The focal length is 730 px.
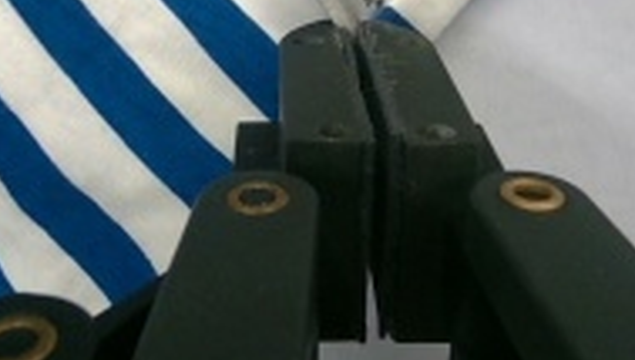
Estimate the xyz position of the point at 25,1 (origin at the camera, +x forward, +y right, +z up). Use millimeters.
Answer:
(107, -44, 27)

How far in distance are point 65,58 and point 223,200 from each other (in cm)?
4.8

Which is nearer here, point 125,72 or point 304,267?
point 304,267

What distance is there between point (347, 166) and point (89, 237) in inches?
1.74

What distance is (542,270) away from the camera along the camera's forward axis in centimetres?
6.2

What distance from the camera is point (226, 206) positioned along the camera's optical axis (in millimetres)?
70

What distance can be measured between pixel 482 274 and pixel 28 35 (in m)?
0.076

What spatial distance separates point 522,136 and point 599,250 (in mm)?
44

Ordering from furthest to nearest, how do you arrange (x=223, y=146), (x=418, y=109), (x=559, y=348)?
(x=223, y=146) → (x=418, y=109) → (x=559, y=348)

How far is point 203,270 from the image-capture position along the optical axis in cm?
6.2

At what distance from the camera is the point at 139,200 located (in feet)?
0.330

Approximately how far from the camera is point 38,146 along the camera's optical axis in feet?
0.352

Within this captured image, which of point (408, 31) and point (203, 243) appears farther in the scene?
point (408, 31)

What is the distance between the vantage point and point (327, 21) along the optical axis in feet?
0.331

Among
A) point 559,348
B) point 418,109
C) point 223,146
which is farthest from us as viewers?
point 223,146

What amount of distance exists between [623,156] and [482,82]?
0.022 meters

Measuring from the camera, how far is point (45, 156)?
10.5 centimetres

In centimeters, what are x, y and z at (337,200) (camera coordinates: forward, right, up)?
(7.5, 0.2, -0.2)

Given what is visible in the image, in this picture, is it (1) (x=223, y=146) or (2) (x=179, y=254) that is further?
(1) (x=223, y=146)

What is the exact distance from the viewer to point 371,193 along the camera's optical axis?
0.077 m

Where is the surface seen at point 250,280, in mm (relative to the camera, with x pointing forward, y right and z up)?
(61, -6, -8)

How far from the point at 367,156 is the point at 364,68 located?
0.060ft

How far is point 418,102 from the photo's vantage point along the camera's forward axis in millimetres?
80
